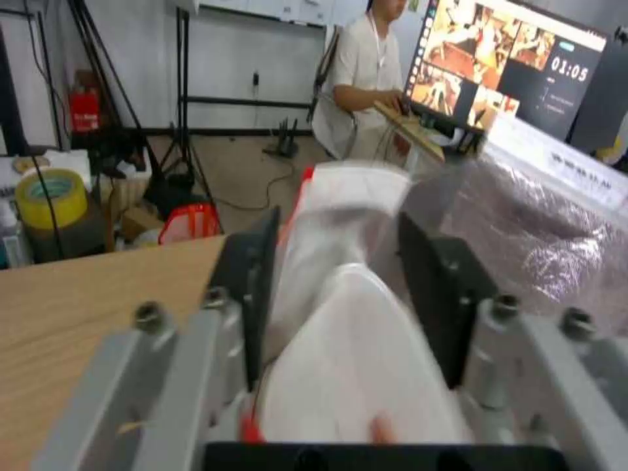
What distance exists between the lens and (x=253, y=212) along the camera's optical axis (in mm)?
2239

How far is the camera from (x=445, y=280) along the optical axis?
3.62 inches

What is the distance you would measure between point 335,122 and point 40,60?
143.2 cm

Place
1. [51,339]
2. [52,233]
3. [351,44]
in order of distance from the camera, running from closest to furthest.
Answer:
[51,339]
[52,233]
[351,44]

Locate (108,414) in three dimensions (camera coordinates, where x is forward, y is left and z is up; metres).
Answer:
(0.060, 0.039, -0.026)

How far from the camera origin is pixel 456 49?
3.884 ft

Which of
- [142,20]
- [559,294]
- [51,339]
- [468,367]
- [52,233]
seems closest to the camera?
[468,367]

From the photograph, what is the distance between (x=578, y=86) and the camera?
1.10 metres

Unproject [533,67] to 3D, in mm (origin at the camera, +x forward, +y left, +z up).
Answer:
(1124, -787, 450)

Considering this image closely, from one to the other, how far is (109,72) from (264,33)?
1241mm

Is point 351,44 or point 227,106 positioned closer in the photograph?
point 351,44

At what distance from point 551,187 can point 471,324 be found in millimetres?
273

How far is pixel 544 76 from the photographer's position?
1120 mm

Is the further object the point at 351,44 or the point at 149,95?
the point at 149,95

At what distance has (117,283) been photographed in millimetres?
498

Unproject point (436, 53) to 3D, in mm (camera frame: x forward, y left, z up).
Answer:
(1206, -468, 522)

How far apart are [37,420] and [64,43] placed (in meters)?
2.49

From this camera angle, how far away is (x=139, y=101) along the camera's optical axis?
2.49 metres

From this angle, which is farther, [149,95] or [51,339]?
[149,95]

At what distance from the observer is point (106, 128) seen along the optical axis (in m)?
2.08

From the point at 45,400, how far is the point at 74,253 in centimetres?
44.0

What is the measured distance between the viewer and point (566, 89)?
110.9 cm

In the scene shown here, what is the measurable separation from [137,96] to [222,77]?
0.69 m
